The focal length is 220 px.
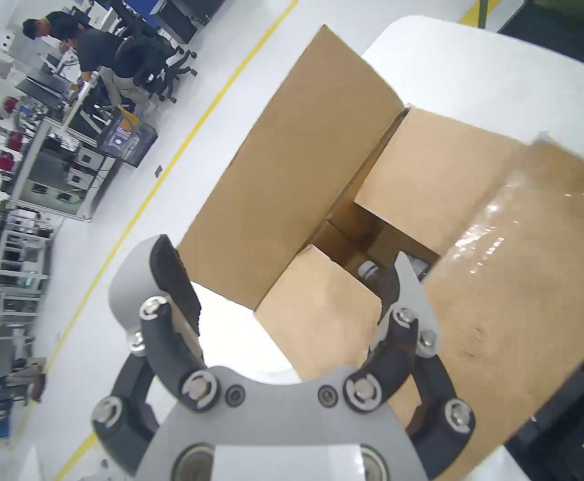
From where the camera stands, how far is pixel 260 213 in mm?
247

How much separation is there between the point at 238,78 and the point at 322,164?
7.023ft

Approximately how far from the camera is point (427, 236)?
208 millimetres

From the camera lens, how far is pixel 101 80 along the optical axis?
7.240ft

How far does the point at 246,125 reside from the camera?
164.0cm

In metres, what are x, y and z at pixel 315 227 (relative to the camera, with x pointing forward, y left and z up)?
(0.268, -0.040, 0.020)

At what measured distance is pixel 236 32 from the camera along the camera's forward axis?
6.772ft

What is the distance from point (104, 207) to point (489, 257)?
11.615ft

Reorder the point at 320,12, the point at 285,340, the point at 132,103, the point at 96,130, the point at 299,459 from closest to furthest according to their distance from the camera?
1. the point at 299,459
2. the point at 285,340
3. the point at 320,12
4. the point at 96,130
5. the point at 132,103

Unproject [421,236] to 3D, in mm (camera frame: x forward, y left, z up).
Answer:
(211, -136, 7)

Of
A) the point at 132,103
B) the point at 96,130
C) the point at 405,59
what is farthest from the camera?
the point at 132,103

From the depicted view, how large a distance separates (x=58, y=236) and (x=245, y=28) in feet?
14.007

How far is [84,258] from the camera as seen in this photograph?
8.639 feet

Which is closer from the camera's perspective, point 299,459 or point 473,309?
point 299,459

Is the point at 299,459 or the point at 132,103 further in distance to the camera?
the point at 132,103

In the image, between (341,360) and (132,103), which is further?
(132,103)

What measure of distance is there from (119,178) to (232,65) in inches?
75.36

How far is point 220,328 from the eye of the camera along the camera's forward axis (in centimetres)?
51.5

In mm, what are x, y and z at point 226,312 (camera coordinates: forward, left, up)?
(516, 135, -165)

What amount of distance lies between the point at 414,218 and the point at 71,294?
3771 millimetres

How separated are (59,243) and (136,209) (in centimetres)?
242.1

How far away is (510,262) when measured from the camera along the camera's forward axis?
161 mm

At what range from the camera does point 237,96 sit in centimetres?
178.6
